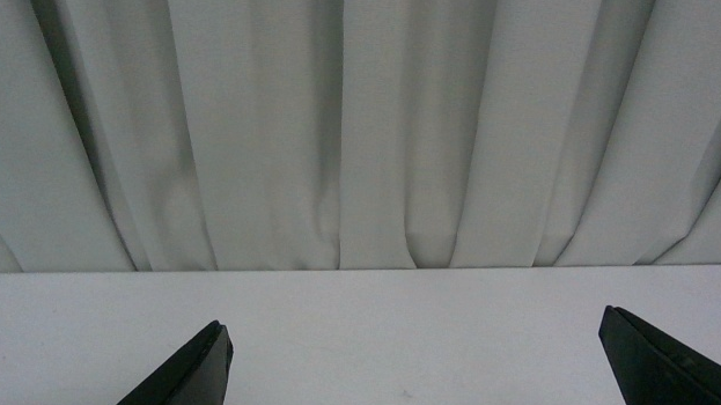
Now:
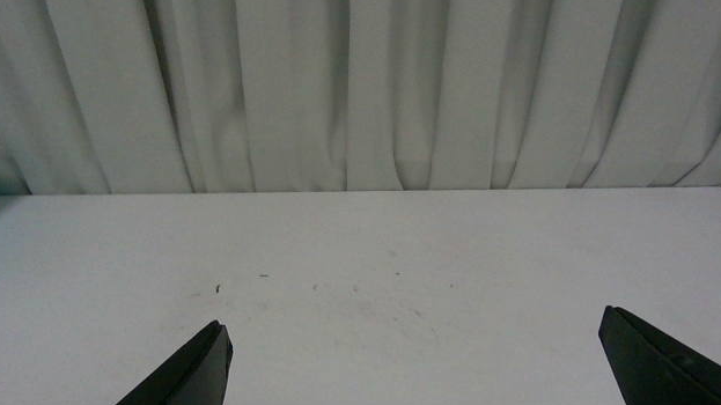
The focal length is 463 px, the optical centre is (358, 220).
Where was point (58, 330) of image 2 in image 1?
[55, 330]
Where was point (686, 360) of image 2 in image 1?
on the gripper
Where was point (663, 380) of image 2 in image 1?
on the gripper
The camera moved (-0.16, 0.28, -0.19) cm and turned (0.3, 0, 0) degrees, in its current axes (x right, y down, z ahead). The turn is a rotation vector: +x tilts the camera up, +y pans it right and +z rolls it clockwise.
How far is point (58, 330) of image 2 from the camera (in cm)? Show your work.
Same point in image 1: (55, 330)
Lens distortion: small
With the camera's turn undone = (55, 330) rotated by (-0.3, 0, 0) degrees = (55, 333)
Disparity in x = 55 - 58 = -3 px, too small to triangulate
Depth: about 46.9 cm
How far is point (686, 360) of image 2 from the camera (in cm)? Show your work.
Same point in image 1: it moves with the camera, so can't triangulate
Depth: about 7.9 cm
